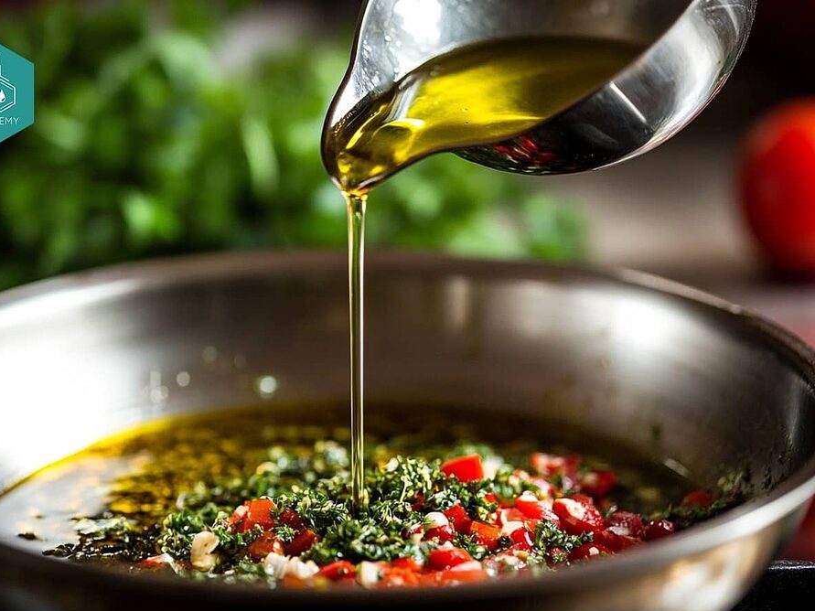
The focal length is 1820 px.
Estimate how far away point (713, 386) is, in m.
0.555
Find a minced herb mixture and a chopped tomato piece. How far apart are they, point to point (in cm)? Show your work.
Minced herb mixture: at (401, 517), depth ≈ 48.9 cm
Chopped tomato piece: at (462, 574), depth ≈ 45.3 cm
Difference in the image plane ≈ 1.7 cm
Depth difference = 48.9 − 45.3 = 3.6 cm
Total distance = √(difference in the image plane² + depth difference²) = √(1.7² + 3.6²) = 4.0 cm
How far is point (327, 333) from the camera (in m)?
0.623
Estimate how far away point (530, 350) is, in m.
0.607
